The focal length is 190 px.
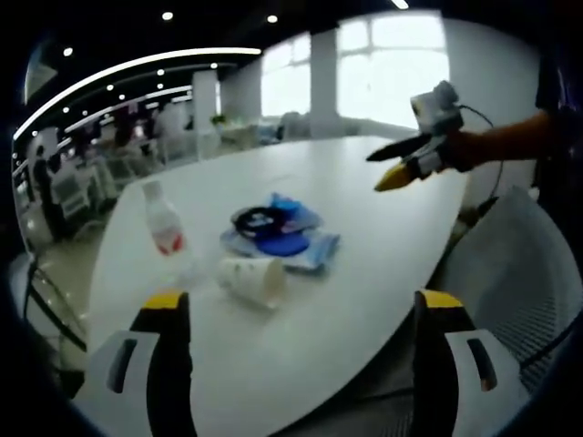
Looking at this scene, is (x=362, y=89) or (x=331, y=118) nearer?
(x=331, y=118)

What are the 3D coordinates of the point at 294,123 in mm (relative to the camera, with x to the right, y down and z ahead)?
(-65, -1227, 2423)

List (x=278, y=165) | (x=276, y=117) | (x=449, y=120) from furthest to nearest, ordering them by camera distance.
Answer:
1. (x=276, y=117)
2. (x=278, y=165)
3. (x=449, y=120)

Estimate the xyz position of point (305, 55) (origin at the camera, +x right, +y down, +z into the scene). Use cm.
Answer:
(11.9, -306.6, 282.9)

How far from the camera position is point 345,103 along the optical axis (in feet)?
8.696

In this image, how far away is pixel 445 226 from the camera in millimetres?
411

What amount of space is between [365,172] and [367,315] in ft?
2.167

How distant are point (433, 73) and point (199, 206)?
2768 mm

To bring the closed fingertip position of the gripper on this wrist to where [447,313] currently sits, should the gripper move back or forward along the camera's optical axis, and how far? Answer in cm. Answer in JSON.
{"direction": "back", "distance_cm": 5.9}

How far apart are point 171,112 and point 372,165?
2514 millimetres

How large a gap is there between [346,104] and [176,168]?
8.808 ft

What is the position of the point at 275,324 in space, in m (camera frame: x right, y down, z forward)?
(-0.032, 0.146, 0.224)

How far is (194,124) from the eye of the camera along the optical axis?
14.542ft

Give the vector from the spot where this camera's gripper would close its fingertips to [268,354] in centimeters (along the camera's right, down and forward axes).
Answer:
(-3.5, 11.8, 6.0)

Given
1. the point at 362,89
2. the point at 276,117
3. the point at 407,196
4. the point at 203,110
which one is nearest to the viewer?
the point at 407,196

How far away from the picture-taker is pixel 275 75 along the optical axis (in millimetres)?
3557

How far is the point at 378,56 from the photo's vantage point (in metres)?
1.887

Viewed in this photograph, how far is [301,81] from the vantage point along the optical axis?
3179 millimetres

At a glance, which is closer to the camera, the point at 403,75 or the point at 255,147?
the point at 403,75

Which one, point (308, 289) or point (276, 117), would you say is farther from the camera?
point (276, 117)

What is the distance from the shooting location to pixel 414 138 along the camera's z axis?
0.268 m

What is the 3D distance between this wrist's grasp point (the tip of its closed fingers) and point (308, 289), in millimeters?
168

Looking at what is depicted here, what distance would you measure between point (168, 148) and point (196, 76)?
417.4 centimetres

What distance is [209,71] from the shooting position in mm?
4118

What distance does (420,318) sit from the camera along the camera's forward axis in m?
0.077

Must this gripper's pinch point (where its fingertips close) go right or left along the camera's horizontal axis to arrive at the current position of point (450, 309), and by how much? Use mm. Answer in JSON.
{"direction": "right", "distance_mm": 82}

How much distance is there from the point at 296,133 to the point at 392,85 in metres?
1.541
